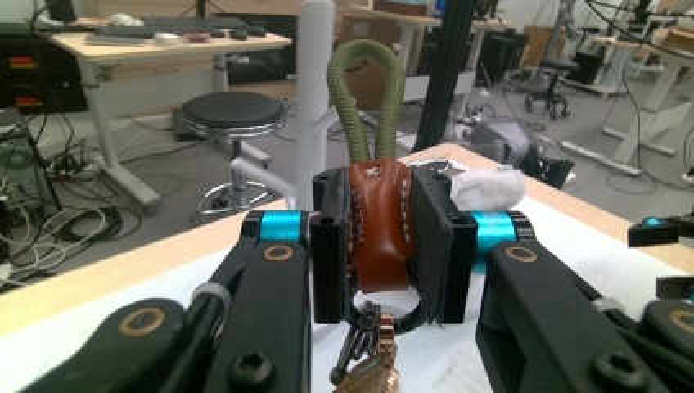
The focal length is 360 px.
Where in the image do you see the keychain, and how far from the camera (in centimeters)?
(377, 223), 10.0 centimeters

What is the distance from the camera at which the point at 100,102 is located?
1421 millimetres

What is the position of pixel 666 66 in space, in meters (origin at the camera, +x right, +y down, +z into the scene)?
(1.810, -0.739, 2.000)

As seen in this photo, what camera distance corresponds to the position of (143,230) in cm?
135.8

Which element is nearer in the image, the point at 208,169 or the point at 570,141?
the point at 208,169

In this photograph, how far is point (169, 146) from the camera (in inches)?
76.25

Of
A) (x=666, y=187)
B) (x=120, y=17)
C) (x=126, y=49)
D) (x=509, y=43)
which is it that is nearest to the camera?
(x=126, y=49)

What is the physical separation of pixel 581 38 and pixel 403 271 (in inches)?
178.18

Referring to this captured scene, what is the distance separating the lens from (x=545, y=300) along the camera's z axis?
0.061 m

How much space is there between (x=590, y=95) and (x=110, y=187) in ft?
14.439

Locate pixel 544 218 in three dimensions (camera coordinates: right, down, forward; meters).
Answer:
(0.285, 0.032, 0.512)

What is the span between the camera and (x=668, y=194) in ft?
7.015

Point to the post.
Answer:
[316, 84]

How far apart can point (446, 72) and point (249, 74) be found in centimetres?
168.8

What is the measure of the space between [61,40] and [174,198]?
2.221 feet

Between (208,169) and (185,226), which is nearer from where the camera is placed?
(185,226)

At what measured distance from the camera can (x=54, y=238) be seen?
126.9cm

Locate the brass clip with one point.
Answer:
[387,333]

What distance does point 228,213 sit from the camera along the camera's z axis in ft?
4.616

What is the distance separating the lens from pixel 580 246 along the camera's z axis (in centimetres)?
46.4
